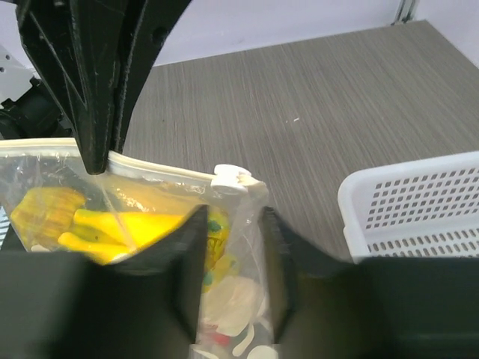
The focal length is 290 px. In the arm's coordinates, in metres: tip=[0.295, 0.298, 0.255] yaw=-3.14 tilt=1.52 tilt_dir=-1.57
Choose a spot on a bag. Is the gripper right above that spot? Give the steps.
Bag: pixel (107, 216)
Where the gripper would land: (250, 318)
Error right in the picture ≈ -0.075 m
Error up in the picture ≈ 0.008 m
Picture right, in the arm's axes = (cos(yaw), sin(yaw)) = (cos(-3.14), sin(-3.14)) = (-1.000, -0.002)
Picture up, in the arm's axes = (-sin(yaw), cos(yaw)) = (0.002, -1.000)
Move = error right · picture right + error up · picture up = -0.075 · (-1.000, -0.002) + 0.008 · (0.002, -1.000) = (0.075, -0.008) m
New position = tip + move = (0.295, 0.298) + (0.075, -0.008) = (0.370, 0.290) m
Length of the move = √(0.075² + (-0.008)²) = 0.075 m
Lined up (within 0.02 m)? 0.075 ≥ 0.02, so no
